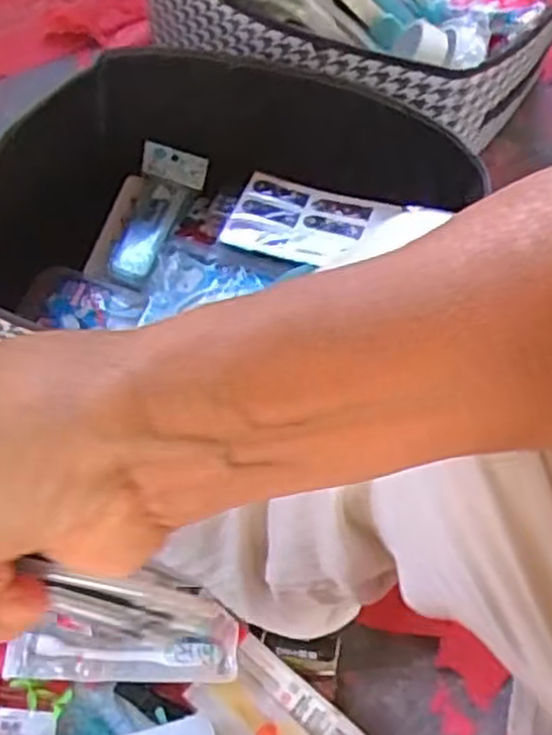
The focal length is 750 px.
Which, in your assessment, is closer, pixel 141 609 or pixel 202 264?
pixel 141 609

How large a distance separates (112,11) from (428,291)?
90.2cm

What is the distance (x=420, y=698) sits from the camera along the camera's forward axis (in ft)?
2.090

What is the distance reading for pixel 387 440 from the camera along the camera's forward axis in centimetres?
19.4

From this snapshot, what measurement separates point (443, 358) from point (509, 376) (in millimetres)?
20

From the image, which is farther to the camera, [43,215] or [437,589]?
[43,215]

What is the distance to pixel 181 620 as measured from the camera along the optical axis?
0.621 feet

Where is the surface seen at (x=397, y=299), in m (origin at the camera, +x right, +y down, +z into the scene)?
(0.030, -0.017, 0.190)

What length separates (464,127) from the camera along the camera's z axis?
77.1 cm

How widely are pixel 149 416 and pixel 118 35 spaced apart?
90.5cm

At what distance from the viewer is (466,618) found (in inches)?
13.43

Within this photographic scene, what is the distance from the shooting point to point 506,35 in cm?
74.1

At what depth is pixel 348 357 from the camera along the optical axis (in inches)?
7.10

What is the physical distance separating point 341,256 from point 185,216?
0.569 ft

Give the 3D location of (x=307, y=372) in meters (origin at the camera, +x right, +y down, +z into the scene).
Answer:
(0.007, 0.001, 0.175)

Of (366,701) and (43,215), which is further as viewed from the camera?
(43,215)

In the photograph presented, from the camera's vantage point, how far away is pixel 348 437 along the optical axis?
187 millimetres

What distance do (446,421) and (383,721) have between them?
0.511 m

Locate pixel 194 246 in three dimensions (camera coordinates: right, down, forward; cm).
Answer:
(-8.3, -12.2, 75.8)

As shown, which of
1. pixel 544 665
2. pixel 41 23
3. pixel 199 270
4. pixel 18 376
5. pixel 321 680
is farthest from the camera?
pixel 41 23

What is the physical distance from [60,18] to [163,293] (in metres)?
0.471

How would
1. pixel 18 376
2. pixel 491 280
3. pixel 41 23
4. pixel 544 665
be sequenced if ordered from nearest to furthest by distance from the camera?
1. pixel 18 376
2. pixel 491 280
3. pixel 544 665
4. pixel 41 23

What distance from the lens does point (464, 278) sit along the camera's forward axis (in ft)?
0.643
